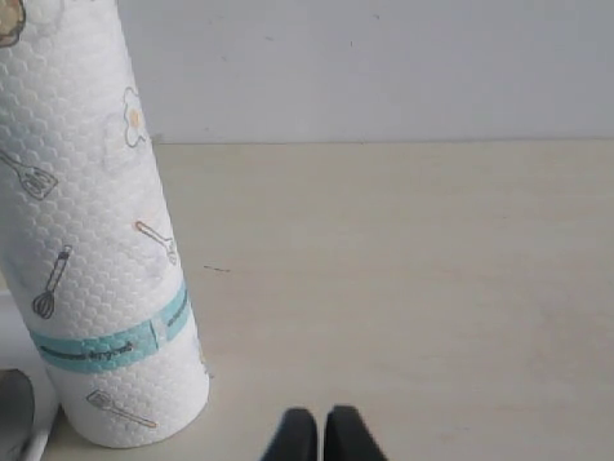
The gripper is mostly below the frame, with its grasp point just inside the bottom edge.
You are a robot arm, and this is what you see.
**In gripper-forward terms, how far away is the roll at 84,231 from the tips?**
Roughly 0.159 m.

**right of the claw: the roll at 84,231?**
no

